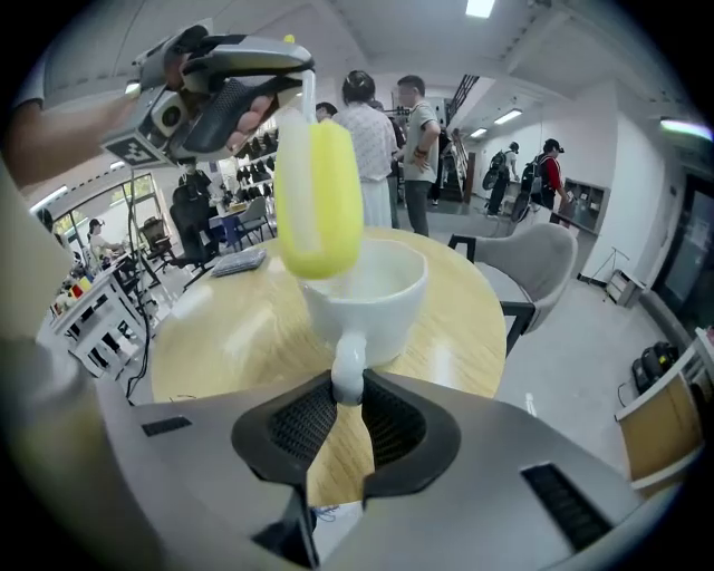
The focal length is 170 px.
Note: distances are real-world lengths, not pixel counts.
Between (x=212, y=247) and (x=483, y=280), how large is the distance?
90.49 inches

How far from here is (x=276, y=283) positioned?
0.279 metres

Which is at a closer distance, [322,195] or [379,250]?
[322,195]

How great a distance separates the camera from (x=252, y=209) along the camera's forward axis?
1.930m

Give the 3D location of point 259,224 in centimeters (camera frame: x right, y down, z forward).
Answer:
(-141.9, -93.1, 223.6)

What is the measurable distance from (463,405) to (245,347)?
21.1 cm

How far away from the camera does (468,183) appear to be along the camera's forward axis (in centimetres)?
335.3

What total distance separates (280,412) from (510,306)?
1.591 feet

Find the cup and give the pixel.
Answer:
(367,293)

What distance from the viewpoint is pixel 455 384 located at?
0.128 meters

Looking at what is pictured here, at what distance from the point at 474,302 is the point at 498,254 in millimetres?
632

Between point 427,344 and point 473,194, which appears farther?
point 473,194

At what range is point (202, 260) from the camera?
145.6cm

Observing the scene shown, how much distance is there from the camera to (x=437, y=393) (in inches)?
2.75

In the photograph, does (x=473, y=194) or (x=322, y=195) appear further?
(x=473, y=194)

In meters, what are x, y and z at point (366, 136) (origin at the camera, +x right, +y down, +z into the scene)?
(0.068, -0.874, 0.786)

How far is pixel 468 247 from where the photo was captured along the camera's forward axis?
70.0cm

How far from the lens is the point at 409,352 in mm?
161
